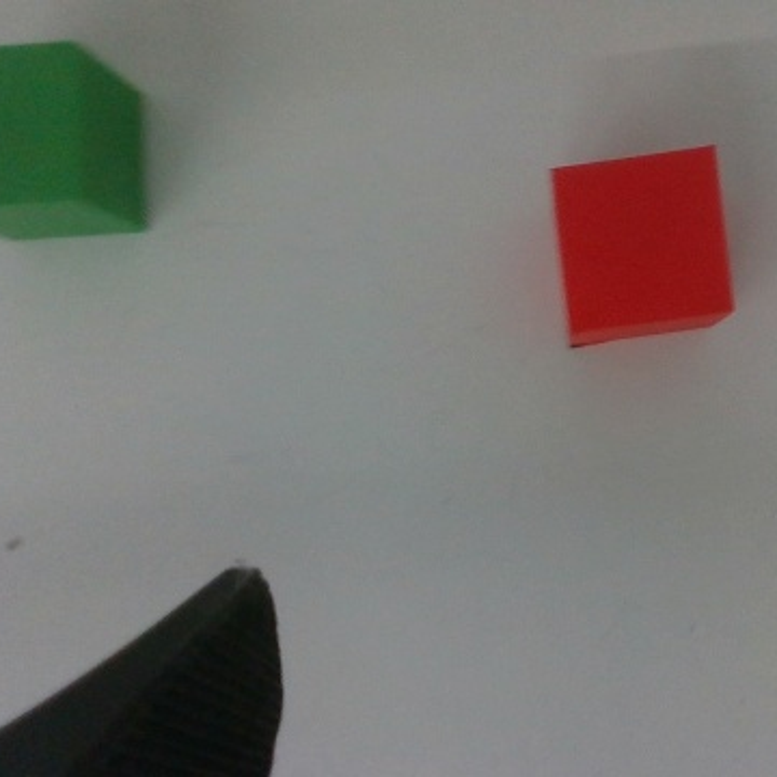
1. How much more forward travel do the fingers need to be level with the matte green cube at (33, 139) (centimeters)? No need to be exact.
20
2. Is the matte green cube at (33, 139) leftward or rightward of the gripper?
left
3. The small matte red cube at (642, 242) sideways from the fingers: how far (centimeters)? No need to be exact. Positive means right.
3
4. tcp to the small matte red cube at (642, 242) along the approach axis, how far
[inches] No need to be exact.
7
